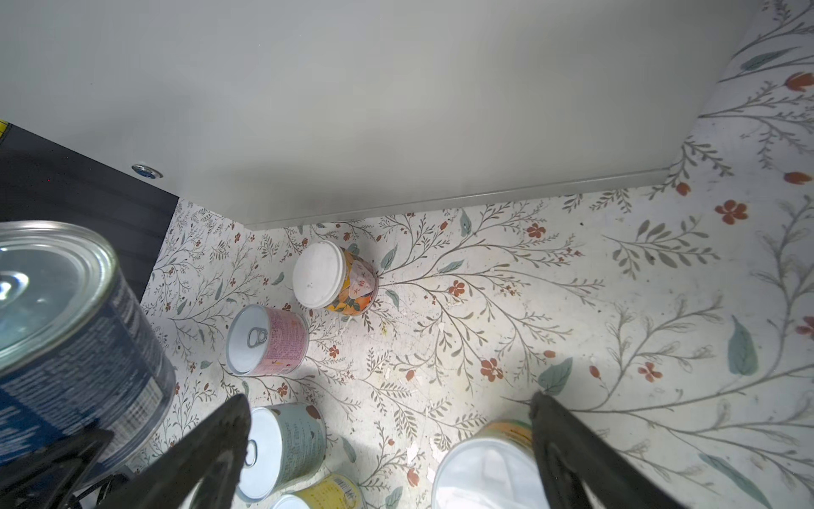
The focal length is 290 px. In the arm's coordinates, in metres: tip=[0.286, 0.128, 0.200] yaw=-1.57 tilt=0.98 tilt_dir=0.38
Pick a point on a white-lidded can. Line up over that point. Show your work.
White-lidded can: at (286, 432)
Going straight down, the gripper lands at: (492, 391)
Offset right in the image ≈ -0.188 m
Offset up in the image ≈ -0.033 m
Image right, in the arm's axes = (cos(yaw), sin(yaw)) = (cos(-1.57), sin(-1.57)) = (0.001, -1.000)
Image up, in the arm's axes = (-sin(yaw), cos(yaw)) = (1.000, 0.001)
Move = offset right * image right + offset up * image up = -0.188 * (0.001, -1.000) + (-0.033) * (1.000, 0.001) = (-0.033, 0.188) m
Goal = tip + move = (0.286, 0.128) + (-0.033, 0.188) = (0.253, 0.316) m
Length of the move = sqrt((-0.033)^2 + 0.188^2) = 0.191 m
Already lined up (within 0.02 m)? 0.191 >= 0.02, so no
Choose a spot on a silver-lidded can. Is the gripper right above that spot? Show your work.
Silver-lidded can: at (86, 370)
Going straight down, the gripper lands at: (492, 391)
Offset right in the image ≈ -0.139 m
Offset up in the image ≈ 0.013 m
Image right, in the arm's axes = (cos(yaw), sin(yaw)) = (cos(-1.57), sin(-1.57)) = (0.001, -1.000)
Image up, in the arm's axes = (-sin(yaw), cos(yaw)) = (1.000, 0.001)
Move = offset right * image right + offset up * image up = -0.139 * (0.001, -1.000) + 0.013 * (1.000, 0.001) = (0.013, 0.139) m
Goal = tip + move = (0.286, 0.128) + (0.013, 0.139) = (0.299, 0.267) m
Length of the move = sqrt(0.013^2 + 0.139^2) = 0.140 m
Lined up (within 0.02 m)? 0.140 >= 0.02, so no
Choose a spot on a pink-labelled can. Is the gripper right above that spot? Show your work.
Pink-labelled can: at (267, 342)
Going straight down, the gripper lands at: (492, 391)
Offset right in the image ≈ -0.223 m
Offset up in the image ≈ 0.045 m
Image right, in the arm's axes = (cos(yaw), sin(yaw)) = (cos(-1.57), sin(-1.57)) = (0.001, -1.000)
Image up, in the arm's axes = (-sin(yaw), cos(yaw)) = (1.000, 0.001)
Move = offset right * image right + offset up * image up = -0.223 * (0.001, -1.000) + 0.045 * (1.000, 0.001) = (0.045, 0.223) m
Goal = tip + move = (0.286, 0.128) + (0.045, 0.223) = (0.331, 0.351) m
Length of the move = sqrt(0.045^2 + 0.223^2) = 0.227 m
Lined up (within 0.02 m)? 0.227 >= 0.02, so no
